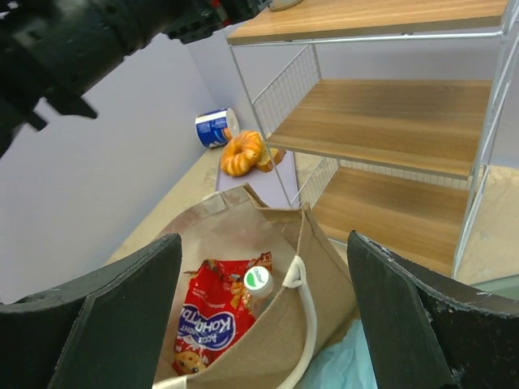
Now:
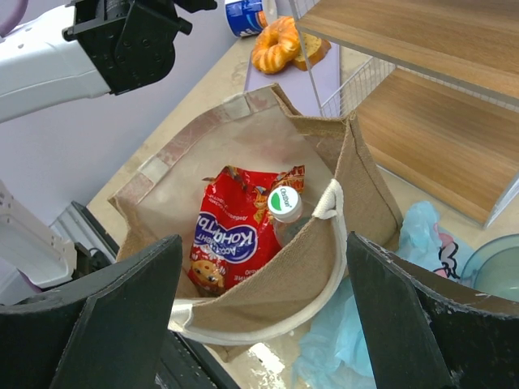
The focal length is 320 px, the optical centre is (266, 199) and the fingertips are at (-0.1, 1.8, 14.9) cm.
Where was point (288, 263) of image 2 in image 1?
[266, 328]
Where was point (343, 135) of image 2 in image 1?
[301, 221]
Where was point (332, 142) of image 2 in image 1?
[294, 227]
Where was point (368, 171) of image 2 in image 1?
[325, 249]
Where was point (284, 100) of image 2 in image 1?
[253, 195]
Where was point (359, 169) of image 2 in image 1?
[317, 248]
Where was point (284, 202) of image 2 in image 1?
[257, 279]
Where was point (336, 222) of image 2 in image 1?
[302, 290]
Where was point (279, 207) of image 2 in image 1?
[254, 284]
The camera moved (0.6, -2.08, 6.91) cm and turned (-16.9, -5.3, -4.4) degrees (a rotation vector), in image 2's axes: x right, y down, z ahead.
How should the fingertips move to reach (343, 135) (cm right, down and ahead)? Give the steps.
In image 1: (301, 221)
Lens distortion: small
Without the rotation = (301, 221) rotated by (16.9, 5.3, 4.4) degrees = (335, 129)
Disparity in x = 335 - 343 = -8 px, too small to triangulate
Depth by eye ≈ 30.8 cm
Right of the camera = (x - centre x) × depth / focal length = (343 - 266) × 30.8 / 320 = 7.4 cm
Down from the camera = (y - centre y) × depth / focal length = (135 - 199) × 30.8 / 320 = -6.2 cm
From the fingertips = (right, down, depth) - fingertips = (7.4, -6.2, 30.8) - (-0.1, 1.8, 14.9) = (7.5, -8.0, 15.9) cm
If I closed now, would that point be between the fingertips? no
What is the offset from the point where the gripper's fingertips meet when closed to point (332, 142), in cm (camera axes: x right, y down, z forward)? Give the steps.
In image 1: (294, 227)
Lens distortion: small
Without the rotation = (294, 227) rotated by (16.9, 5.3, 4.4) degrees = (326, 135)
Disparity in y = 135 - 142 = -7 px, too small to triangulate
Depth by eye ≈ 32.7 cm
Right of the camera = (x - centre x) × depth / focal length = (332 - 266) × 32.7 / 320 = 6.7 cm
Down from the camera = (y - centre y) × depth / focal length = (142 - 199) × 32.7 / 320 = -5.8 cm
From the fingertips = (right, down, depth) - fingertips = (6.7, -5.8, 32.7) - (-0.1, 1.8, 14.9) = (6.8, -7.6, 17.8) cm
If I closed now, would that point be between the fingertips? no
